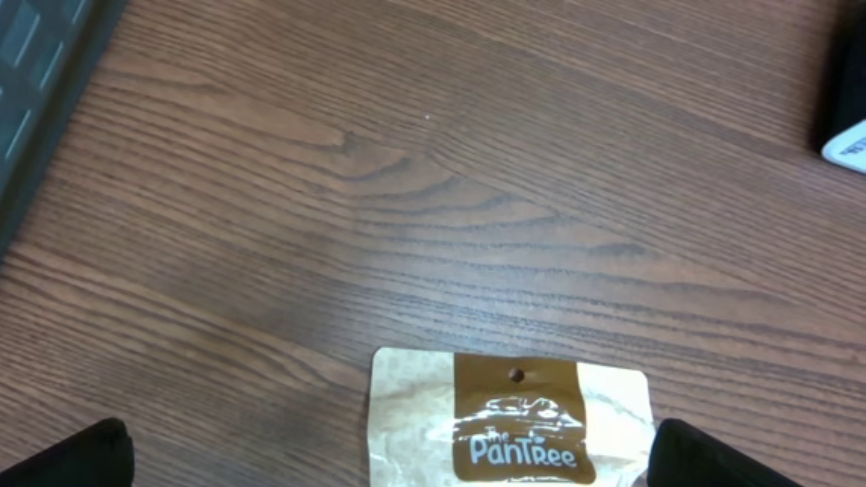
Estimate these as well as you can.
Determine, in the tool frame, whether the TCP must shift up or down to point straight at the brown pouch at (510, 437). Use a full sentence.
In the gripper frame, pointing straight at the brown pouch at (510, 437) requires the gripper to move down.
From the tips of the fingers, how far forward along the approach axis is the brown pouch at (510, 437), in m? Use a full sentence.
In the pointing direction, the distance still to close between the jaws and the brown pouch at (510, 437) is 0.114 m.
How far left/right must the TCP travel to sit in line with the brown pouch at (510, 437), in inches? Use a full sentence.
The left/right displacement of the brown pouch at (510, 437) relative to the tool tip is 2.6 in right.
